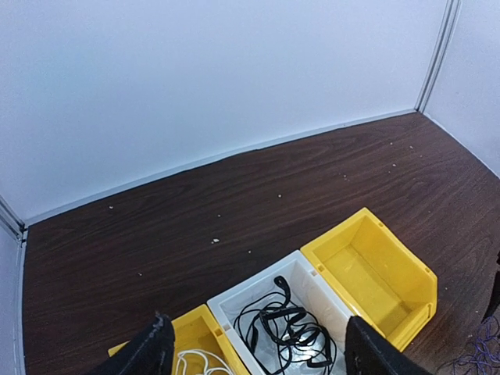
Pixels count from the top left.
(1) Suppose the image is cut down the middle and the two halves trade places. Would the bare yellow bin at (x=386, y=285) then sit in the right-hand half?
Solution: No
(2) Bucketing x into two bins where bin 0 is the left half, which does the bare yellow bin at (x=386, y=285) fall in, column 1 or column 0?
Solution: Column 1
